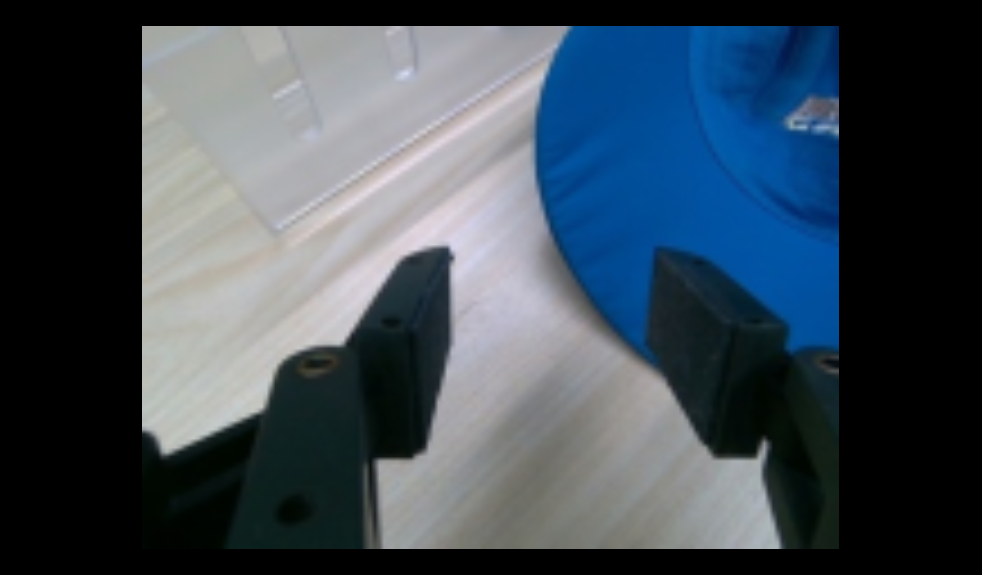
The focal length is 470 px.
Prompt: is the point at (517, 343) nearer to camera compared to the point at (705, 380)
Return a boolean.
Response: false

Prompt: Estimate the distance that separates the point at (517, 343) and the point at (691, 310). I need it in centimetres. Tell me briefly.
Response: Around 7.3 cm, point to point.

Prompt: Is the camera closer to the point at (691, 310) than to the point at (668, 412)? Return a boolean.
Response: true

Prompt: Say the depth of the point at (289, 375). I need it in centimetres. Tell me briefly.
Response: About 7.0 cm from the camera.

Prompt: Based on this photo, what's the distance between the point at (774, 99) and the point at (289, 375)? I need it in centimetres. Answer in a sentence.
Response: It comes to 17.4 cm.

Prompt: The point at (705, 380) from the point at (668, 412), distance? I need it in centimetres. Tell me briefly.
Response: Around 6.1 cm.

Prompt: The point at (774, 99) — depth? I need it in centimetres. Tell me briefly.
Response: About 15.8 cm from the camera.

